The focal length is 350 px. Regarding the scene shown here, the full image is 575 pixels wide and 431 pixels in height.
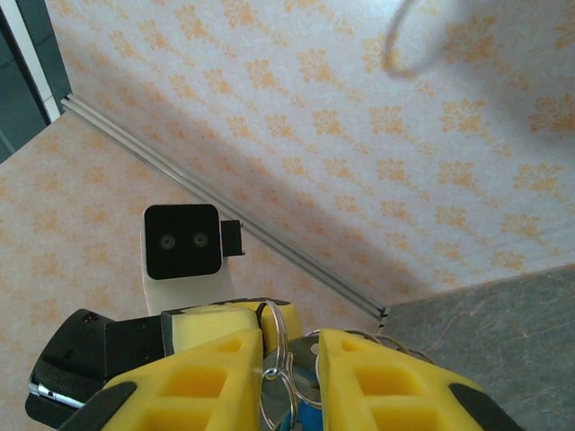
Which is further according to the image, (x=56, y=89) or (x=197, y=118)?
(x=56, y=89)

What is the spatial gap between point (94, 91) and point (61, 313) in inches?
19.04

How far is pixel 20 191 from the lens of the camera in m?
0.751

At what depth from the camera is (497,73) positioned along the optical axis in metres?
0.363

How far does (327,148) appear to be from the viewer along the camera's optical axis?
1.884ft

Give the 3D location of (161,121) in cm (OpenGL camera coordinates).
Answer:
(-27.8, 19.4, -74.8)

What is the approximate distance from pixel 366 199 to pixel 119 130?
62.1 centimetres

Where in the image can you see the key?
(310, 415)

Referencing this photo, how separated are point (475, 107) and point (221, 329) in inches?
15.85

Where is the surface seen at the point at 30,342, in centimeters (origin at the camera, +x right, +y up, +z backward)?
(-49.9, -24.9, -66.7)

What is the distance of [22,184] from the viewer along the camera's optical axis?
756 mm

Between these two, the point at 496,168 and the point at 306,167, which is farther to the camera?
the point at 306,167

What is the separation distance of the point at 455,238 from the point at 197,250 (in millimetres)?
514

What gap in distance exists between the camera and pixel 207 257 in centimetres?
19.9

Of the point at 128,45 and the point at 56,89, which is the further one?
the point at 56,89

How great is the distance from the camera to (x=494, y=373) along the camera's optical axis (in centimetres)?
50.8

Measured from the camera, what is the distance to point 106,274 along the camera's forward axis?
753mm

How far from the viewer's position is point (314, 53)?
44.8cm
